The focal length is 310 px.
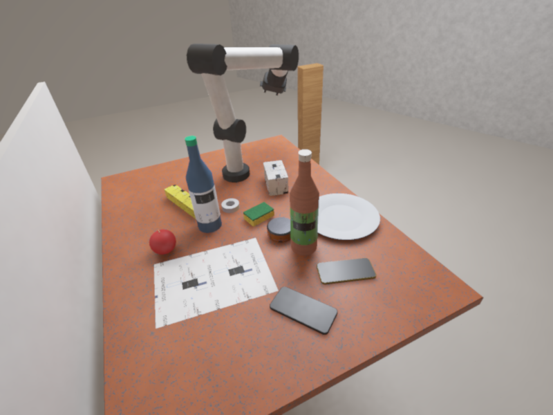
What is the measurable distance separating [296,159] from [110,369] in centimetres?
97.7

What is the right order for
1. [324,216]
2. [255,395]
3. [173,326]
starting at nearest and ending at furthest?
1. [255,395]
2. [173,326]
3. [324,216]

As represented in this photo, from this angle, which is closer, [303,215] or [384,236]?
[303,215]

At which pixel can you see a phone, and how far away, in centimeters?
[345,271], 80.6 centimeters

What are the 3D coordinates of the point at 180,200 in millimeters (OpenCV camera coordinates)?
(-329, -22, 1052)

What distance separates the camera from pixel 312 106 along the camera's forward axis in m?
2.373

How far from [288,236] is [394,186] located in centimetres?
209.1

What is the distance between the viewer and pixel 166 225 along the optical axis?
1008mm

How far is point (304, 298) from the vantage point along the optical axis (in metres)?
0.744

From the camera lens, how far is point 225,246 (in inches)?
35.96

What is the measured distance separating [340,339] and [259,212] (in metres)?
0.462

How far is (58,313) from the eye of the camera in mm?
610

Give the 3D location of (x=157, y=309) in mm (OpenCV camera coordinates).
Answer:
(-287, 247, 748)

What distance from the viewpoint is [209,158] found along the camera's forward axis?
137.0 cm

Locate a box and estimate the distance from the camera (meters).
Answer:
[276,178], 1.078 meters

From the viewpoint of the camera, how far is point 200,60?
0.896m

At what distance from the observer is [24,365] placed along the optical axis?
45.1cm

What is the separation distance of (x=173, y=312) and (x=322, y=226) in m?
0.483
